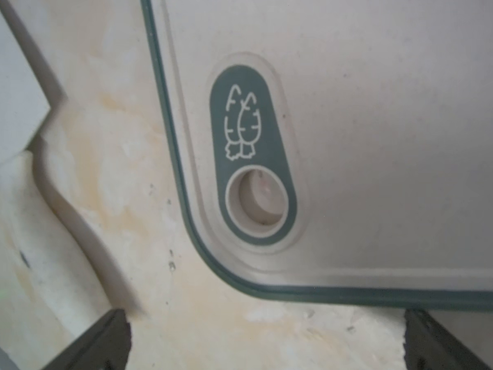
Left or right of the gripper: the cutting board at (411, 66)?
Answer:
right
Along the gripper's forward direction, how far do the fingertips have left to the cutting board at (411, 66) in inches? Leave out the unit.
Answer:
1.0
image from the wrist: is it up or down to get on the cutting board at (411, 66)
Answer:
up
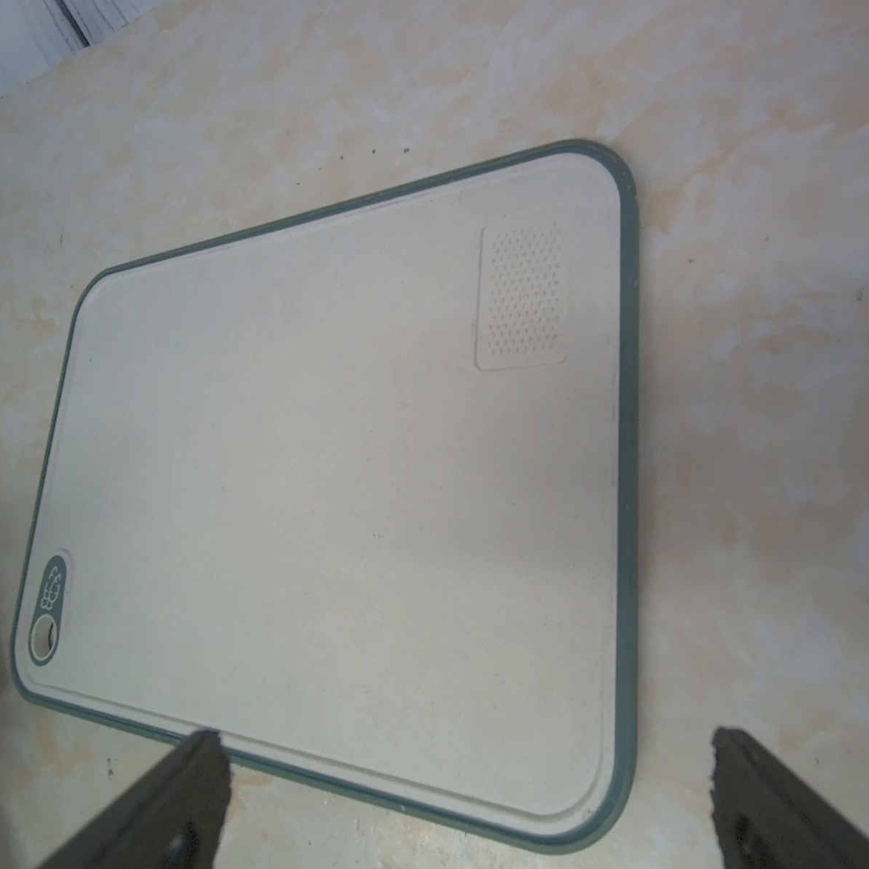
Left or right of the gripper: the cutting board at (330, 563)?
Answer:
left
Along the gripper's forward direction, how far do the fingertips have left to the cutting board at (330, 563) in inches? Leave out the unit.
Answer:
5.0
